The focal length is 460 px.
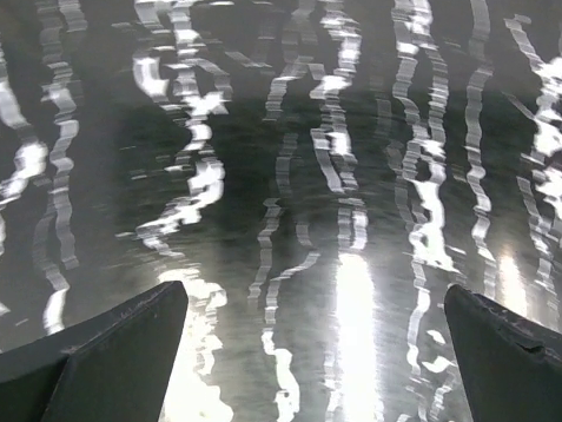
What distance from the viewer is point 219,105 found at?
30.3 cm

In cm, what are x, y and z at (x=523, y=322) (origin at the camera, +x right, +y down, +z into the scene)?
(5.8, 2.7, 10.3)

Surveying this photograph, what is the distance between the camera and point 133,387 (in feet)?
0.367

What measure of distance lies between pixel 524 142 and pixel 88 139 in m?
0.293

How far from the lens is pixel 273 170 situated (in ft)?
1.002

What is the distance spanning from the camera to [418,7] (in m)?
0.311

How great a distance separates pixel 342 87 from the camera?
30.8 centimetres

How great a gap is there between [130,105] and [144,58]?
31 millimetres

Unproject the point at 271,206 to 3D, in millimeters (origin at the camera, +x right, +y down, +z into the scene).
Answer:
(-6, -2, 305)

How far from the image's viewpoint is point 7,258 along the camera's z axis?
29.5 centimetres

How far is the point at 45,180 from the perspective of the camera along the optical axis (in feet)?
0.974

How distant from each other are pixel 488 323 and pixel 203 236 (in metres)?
0.219

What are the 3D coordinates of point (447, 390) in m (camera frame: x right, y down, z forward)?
(0.119, 0.129, 0.313)

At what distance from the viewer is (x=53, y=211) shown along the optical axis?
0.297 meters

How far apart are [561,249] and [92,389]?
1.088 feet

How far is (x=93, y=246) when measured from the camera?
0.299 metres

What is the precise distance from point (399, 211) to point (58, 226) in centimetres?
22.1

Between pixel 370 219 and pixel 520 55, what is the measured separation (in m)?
0.158
